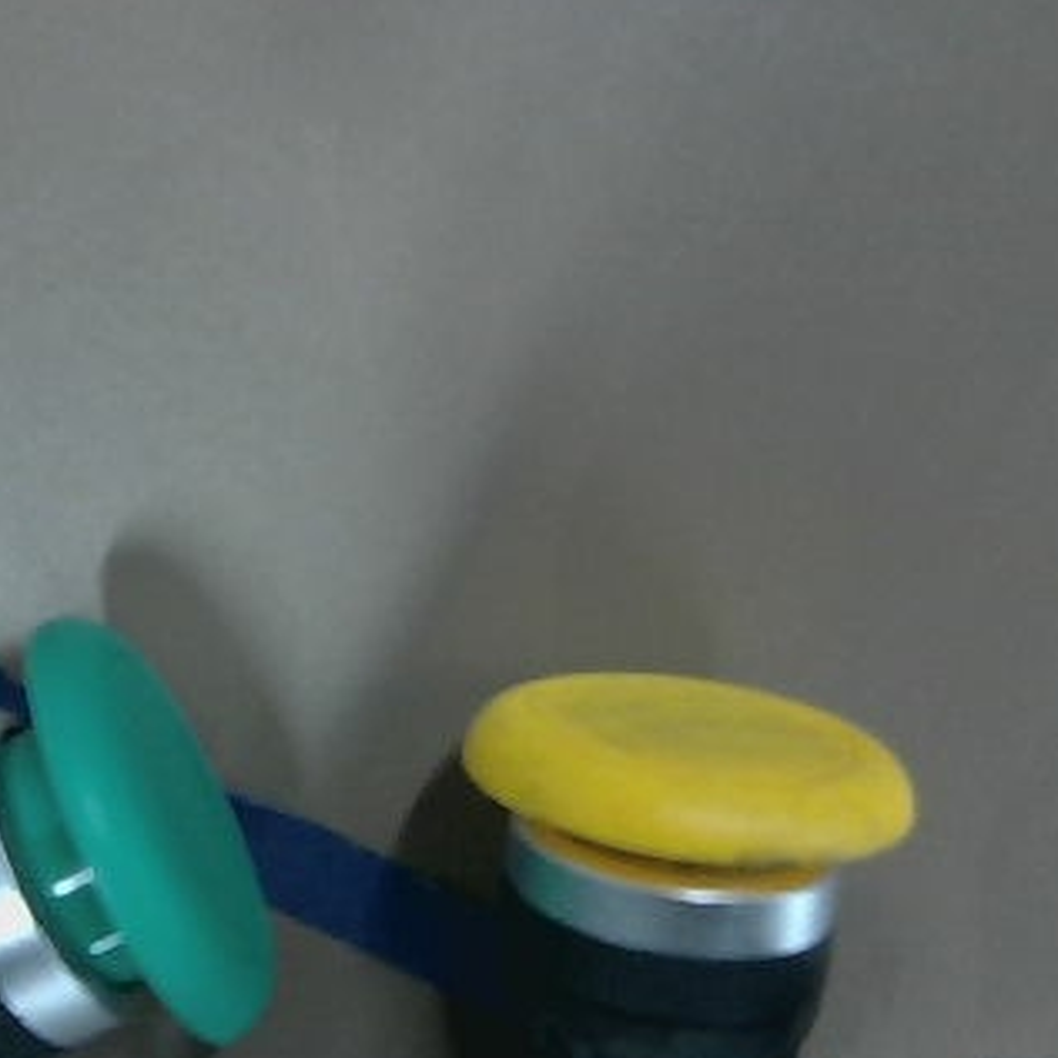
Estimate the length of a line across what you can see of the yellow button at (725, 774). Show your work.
Real size: about 4.2 cm
Opposite edges: (467, 746), (913, 796)
Size in pixels = sqrt((913 - 467)^2 + (796 - 746)^2) = 449 px
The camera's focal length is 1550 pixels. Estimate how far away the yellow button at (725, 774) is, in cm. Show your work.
Depth = focal length * real size / size in pixels = 1550 * 4.2 / 449 = 14.5 cm
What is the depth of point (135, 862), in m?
0.130
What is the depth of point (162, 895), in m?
0.130
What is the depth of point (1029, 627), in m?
0.175
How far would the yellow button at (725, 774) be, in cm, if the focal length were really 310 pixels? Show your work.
Depth = focal length * real size / size in pixels = 310 * 4.2 / 449 = 2.9 cm
